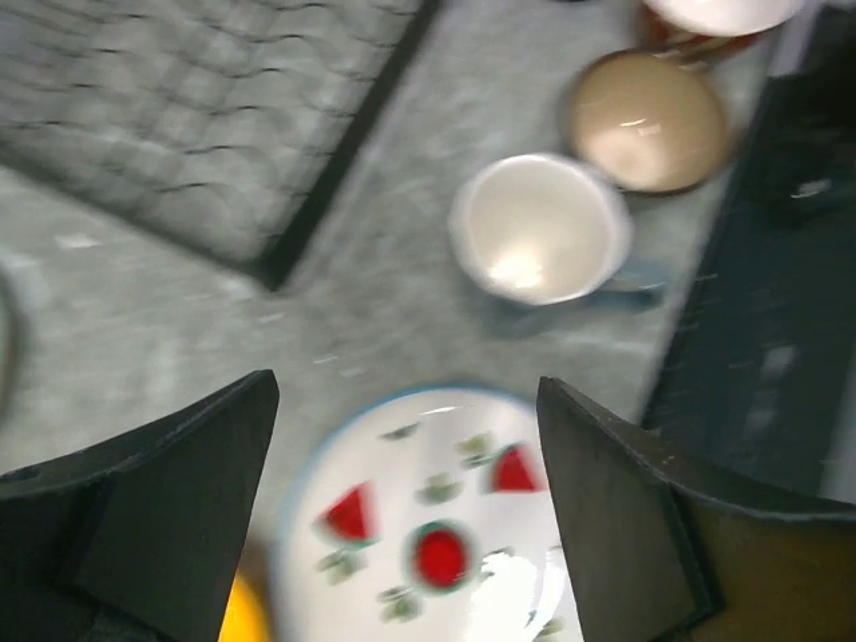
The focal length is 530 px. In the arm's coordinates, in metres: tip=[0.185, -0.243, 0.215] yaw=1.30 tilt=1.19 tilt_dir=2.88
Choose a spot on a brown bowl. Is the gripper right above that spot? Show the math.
Brown bowl: at (644, 119)
Spot straight below the gripper: (424, 446)
Gap right in the image ≈ 0.161 m
Gap up in the image ≈ 0.238 m
Image right, in the arm's axes = (cos(yaw), sin(yaw)) = (cos(1.30), sin(1.30)) = (0.267, 0.964)
Image up, in the arm's axes = (-sin(yaw), cos(yaw)) = (-0.964, 0.267)
Move = gap right × image right + gap up × image up = 0.161 × (0.267, 0.964) + 0.238 × (-0.964, 0.267) = (-0.186, 0.219) m
Target = tip + move = (0.185, -0.243) + (-0.186, 0.219) = (-0.001, -0.024) m
Length of the move = √((-0.186)² + 0.219²) = 0.287 m
Lined up (within 0.02 m)? 0.287 ≥ 0.02, so no
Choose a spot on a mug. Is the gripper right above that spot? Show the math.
Mug: at (539, 228)
Spot straight below the gripper: (424, 446)
Gap right in the image ≈ 0.067 m
Gap up in the image ≈ 0.117 m
Image right, in the arm's axes = (cos(yaw), sin(yaw)) = (cos(1.30), sin(1.30)) = (0.267, 0.964)
Image up, in the arm's axes = (-sin(yaw), cos(yaw)) = (-0.964, 0.267)
Move = gap right × image right + gap up × image up = 0.067 × (0.267, 0.964) + 0.117 × (-0.964, 0.267) = (-0.095, 0.096) m
Target = tip + move = (0.185, -0.243) + (-0.095, 0.096) = (0.090, -0.147) m
Length of the move = √((-0.095)² + 0.096²) = 0.135 m
Lined up (within 0.02 m)? 0.135 ≥ 0.02, so no
